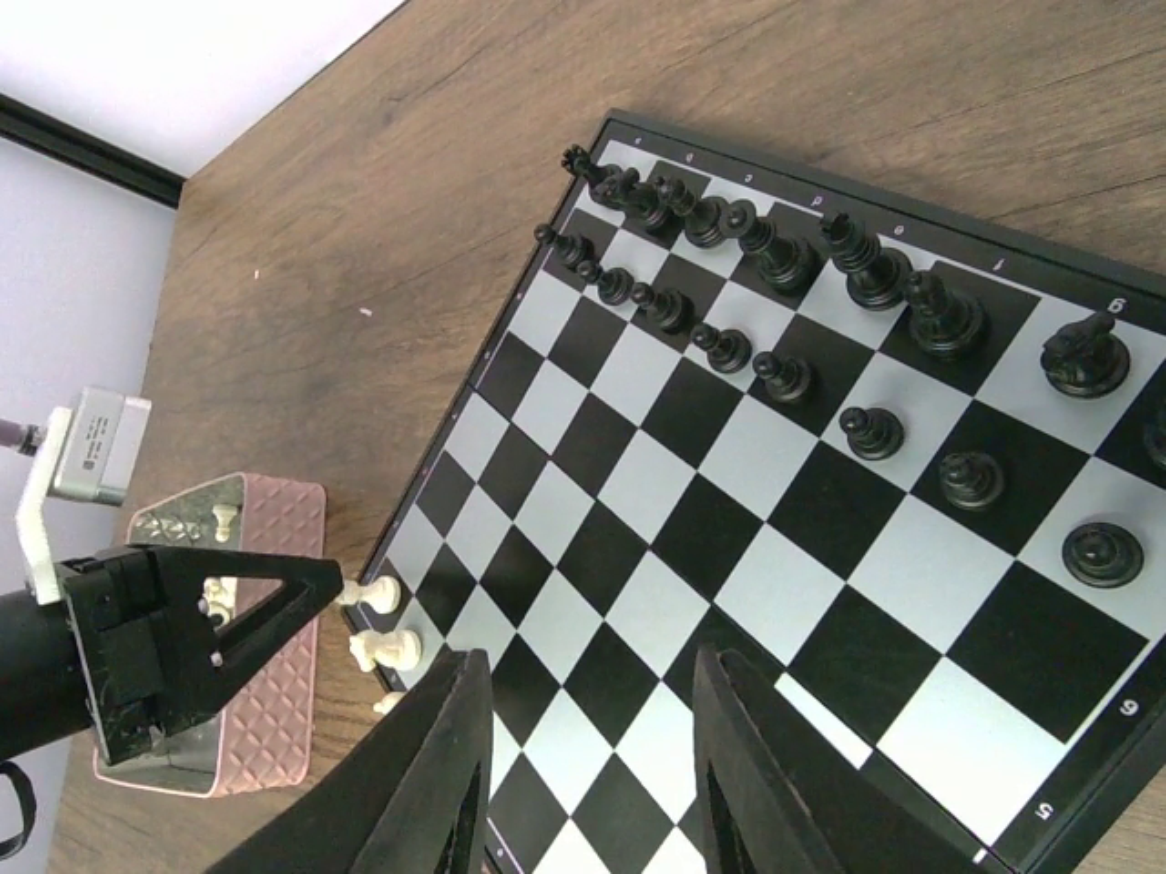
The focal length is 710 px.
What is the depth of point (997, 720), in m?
0.177
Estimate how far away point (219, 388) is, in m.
0.570
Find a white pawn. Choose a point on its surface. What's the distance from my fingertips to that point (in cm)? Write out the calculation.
Where the fingertips would meet: at (591, 693), depth ~ 9.5 cm
White pawn: at (398, 647), depth ~ 31.6 cm
Forward = object depth - fingertip depth = 31.6 - 9.5 = 22.1 cm
Right of the fingertips ~ -8.2 cm
Down from the fingertips ~ 5.9 cm
Distance = sqrt(forward**2 + right**2 + down**2) = sqrt(22.1**2 + (-8.2)**2 + 5.9**2) = 24.3 cm
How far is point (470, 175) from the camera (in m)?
0.405
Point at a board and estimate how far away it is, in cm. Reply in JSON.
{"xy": [616, 508], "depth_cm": 26.8}
